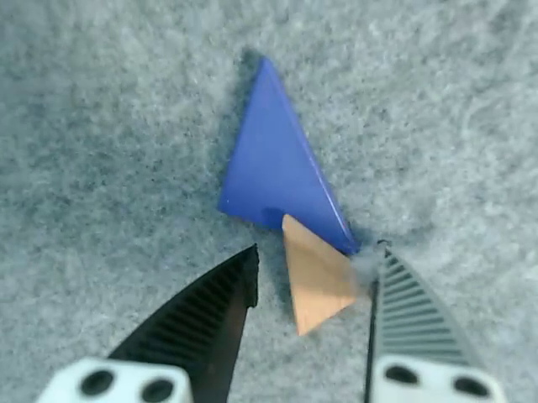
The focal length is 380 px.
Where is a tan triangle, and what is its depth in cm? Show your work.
Position in the image: (315, 281)
Edges: (289, 275), (350, 266)
Size in the image = sqrt((350 - 289)^2 + (275 - 266)^2) = 62 px
Actual size ≈ 2.0 cm
Distance = focal length * actual size / size in the image = 380 * 2.0 / 62 = 12.3 cm
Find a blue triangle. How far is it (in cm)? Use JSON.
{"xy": [274, 169], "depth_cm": 11.7}
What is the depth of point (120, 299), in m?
0.142
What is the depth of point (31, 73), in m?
0.121
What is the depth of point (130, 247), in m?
0.135
